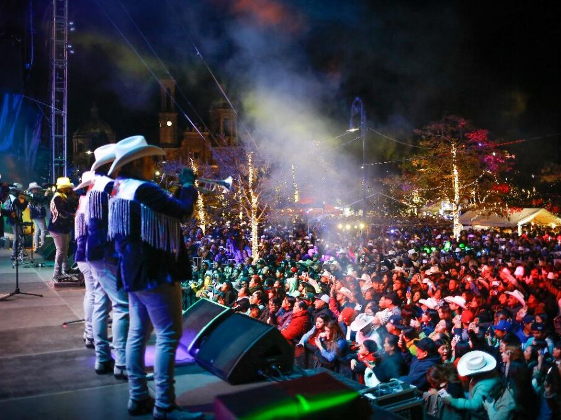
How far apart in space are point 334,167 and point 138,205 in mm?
23338

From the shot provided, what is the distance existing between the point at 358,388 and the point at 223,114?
42.7 metres

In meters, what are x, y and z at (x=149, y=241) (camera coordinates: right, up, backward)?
(-0.66, -0.16, -2.60)

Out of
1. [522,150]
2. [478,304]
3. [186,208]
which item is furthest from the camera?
[522,150]

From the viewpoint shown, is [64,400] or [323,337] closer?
[64,400]

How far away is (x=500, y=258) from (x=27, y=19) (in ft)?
49.9

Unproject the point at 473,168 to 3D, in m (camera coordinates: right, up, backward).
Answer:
(8.13, 1.74, -21.66)

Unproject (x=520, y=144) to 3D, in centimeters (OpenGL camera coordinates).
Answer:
(1417, 390, -3036)

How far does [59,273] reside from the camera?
6418mm

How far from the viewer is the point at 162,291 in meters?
2.59

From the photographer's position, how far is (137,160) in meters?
2.76

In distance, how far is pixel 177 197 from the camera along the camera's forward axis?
2646 mm

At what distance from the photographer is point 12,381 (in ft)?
9.93

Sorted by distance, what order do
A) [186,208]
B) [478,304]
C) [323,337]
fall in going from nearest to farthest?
[186,208] < [323,337] < [478,304]

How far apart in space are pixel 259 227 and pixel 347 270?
462 inches

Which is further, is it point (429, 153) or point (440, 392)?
point (429, 153)

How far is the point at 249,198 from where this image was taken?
61.0ft

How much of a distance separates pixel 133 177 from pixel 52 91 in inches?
471

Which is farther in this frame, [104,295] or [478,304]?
[478,304]

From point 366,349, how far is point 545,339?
5.63 ft

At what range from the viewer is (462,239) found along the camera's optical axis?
18153 millimetres

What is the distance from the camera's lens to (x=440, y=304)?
615 cm

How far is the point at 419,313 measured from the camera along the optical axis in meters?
6.63
